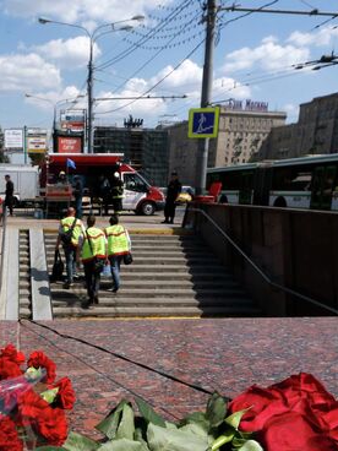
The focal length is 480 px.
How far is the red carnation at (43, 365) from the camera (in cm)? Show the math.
Opposite edges: (29, 354), (56, 377)
True size ≈ 11.8 cm
Size in the image = √((56 − 29)² + (377 − 354)²) = 35 px
Depth = focal length × true size / size in the image = 480 × 11.8 / 35 = 161.8 cm
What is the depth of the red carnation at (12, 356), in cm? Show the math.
Opposite edges: (0, 349), (25, 359)
True size ≈ 9.0 cm
Size in the image = √((25 − 0)² + (359 − 349)²) = 27 px
Depth = focal length × true size / size in the image = 480 × 9.0 / 27 = 160.0 cm
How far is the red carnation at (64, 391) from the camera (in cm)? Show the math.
Opposite edges: (63, 376), (67, 409)
True size ≈ 10.2 cm
Size in the image = √((67 − 63)² + (409 − 376)²) = 33 px
Depth = focal length × true size / size in the image = 480 × 10.2 / 33 = 148.4 cm
